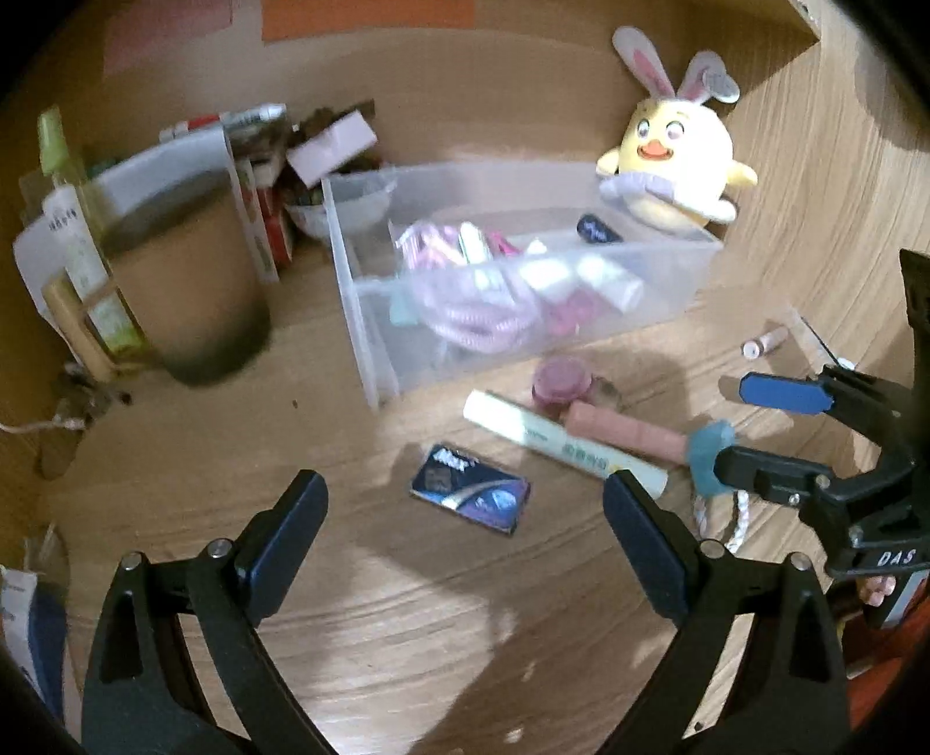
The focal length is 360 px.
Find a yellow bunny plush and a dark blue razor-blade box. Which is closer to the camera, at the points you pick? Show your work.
Yellow bunny plush: pixel (673, 153), depth ≈ 28.5 cm
Dark blue razor-blade box: pixel (453, 481), depth ≈ 15.3 cm
Compare the depths: 15.3 < 28.5
Closer to the camera: dark blue razor-blade box
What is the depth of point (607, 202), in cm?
29.7
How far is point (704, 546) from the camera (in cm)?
6.2
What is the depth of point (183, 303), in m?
0.145
